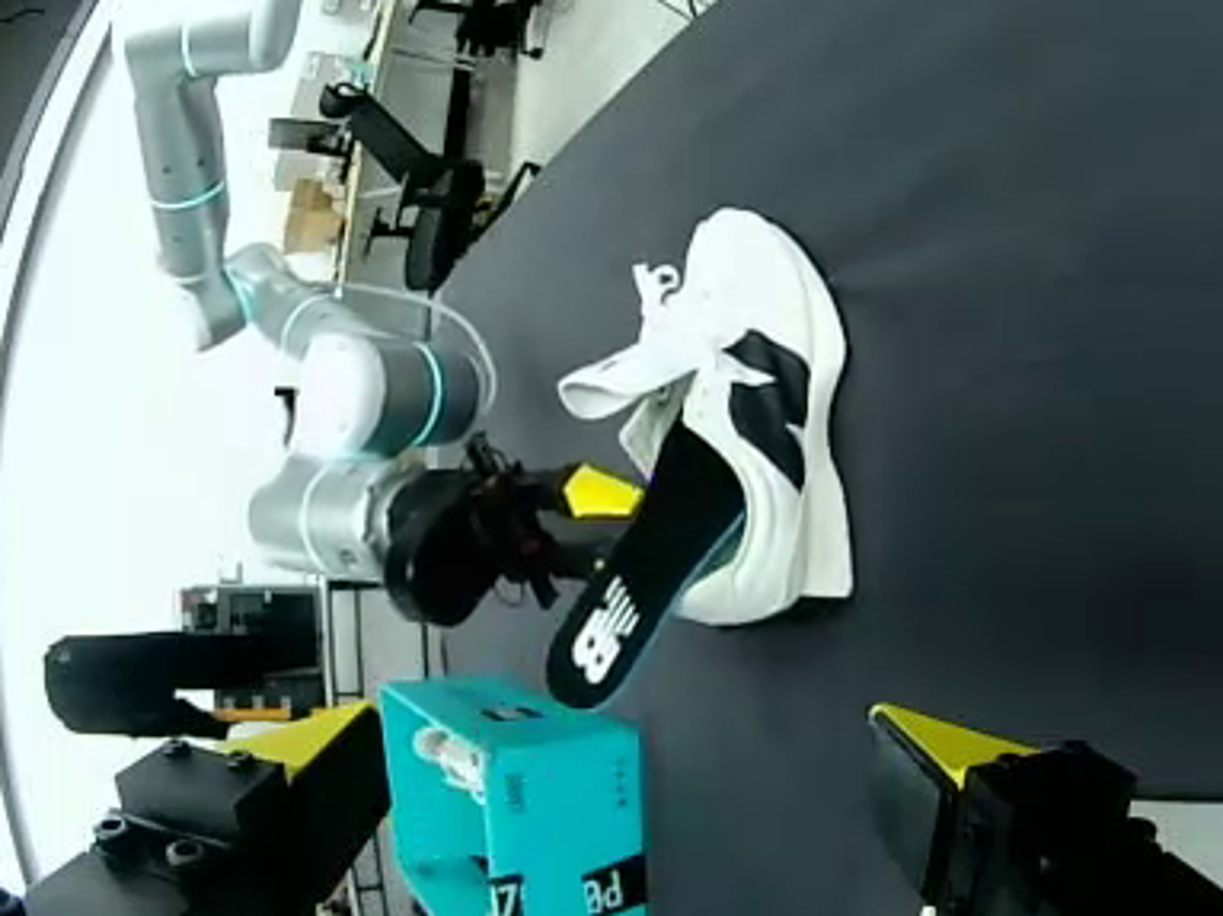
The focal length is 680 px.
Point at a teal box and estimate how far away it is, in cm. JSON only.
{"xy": [544, 860], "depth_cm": 51.4}
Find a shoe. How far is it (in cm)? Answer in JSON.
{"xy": [736, 359], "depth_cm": 40.6}
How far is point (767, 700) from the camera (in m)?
0.460
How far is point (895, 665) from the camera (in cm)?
37.3
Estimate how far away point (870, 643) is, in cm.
39.1
